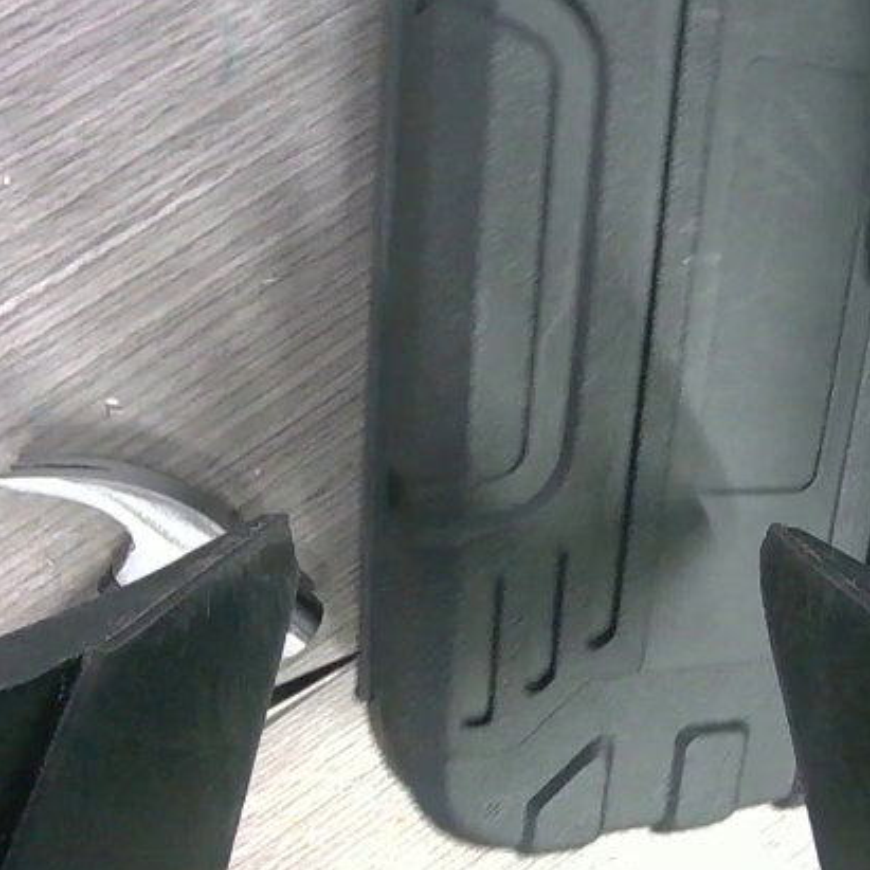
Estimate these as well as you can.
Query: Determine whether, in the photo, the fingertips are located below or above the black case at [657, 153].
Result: Below
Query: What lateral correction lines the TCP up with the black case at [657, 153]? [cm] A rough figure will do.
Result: 2 centimeters right
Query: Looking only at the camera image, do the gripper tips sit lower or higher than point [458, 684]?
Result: Higher
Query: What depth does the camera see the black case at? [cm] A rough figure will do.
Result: About 14 centimeters
